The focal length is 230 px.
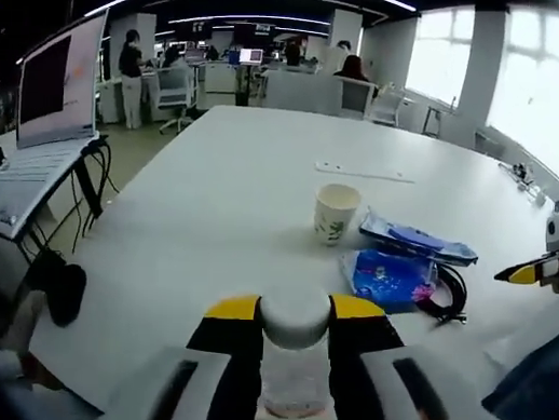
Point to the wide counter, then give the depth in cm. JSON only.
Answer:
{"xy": [234, 188], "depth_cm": 47.3}

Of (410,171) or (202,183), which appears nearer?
(202,183)

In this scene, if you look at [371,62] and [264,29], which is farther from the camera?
[371,62]

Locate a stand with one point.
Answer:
[84,179]

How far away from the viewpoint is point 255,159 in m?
0.58

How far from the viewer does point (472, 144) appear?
1.21m

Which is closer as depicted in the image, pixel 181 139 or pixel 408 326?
pixel 408 326

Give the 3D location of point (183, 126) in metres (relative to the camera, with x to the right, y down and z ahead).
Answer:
(-1.389, -1.162, 2.902)

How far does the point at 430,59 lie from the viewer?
2651mm

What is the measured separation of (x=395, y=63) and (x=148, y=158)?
5.01 metres

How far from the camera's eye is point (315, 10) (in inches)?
162.34

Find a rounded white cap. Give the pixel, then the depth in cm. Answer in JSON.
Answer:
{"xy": [296, 315], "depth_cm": 9.2}

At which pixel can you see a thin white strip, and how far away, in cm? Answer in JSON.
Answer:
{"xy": [363, 172], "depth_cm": 58.5}

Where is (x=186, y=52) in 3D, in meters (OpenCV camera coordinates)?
(-1.504, -2.383, 2.673)

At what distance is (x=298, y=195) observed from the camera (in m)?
0.47

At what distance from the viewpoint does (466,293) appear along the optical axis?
25.7cm

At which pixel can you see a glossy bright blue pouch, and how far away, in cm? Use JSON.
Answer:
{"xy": [386, 276], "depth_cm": 28.6}

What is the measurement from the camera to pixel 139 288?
0.26 metres

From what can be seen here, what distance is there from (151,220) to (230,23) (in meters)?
6.26

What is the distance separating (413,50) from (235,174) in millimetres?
4750

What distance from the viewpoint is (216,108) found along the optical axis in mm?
989

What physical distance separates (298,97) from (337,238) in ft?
3.56
